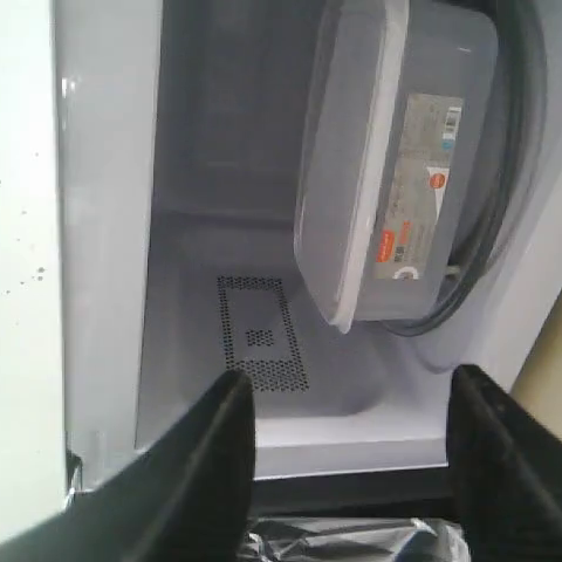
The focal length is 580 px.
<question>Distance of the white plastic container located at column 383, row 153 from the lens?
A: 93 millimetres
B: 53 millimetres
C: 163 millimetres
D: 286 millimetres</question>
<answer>D</answer>
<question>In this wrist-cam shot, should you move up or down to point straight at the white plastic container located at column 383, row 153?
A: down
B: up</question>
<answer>B</answer>
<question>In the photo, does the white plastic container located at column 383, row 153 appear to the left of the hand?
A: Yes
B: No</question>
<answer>B</answer>
